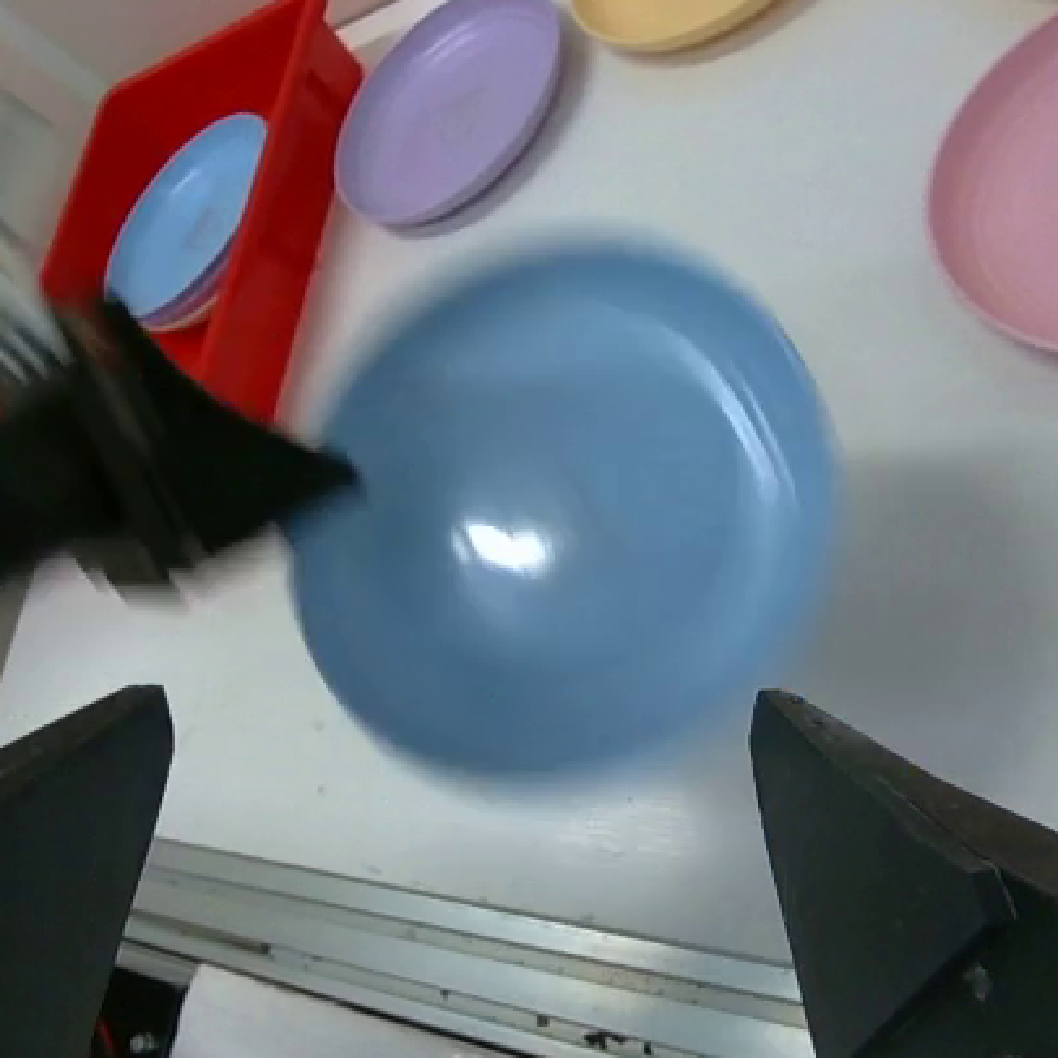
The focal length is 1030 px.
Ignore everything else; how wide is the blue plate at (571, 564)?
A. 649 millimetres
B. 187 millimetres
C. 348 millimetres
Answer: B. 187 millimetres
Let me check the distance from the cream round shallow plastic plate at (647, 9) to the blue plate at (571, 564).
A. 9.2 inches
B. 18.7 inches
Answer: B. 18.7 inches
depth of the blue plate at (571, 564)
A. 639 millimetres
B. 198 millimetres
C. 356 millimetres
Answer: C. 356 millimetres
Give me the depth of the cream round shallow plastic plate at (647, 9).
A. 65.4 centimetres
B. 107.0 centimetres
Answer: A. 65.4 centimetres
